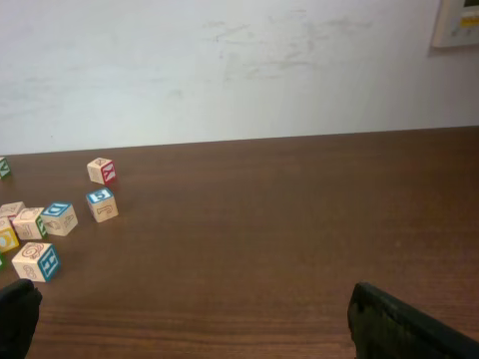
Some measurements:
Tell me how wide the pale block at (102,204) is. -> From the image, the width of the pale block at (102,204) is estimated at 3.3 cm.
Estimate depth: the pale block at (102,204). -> The photo places the pale block at (102,204) at a depth of 42.5 cm.
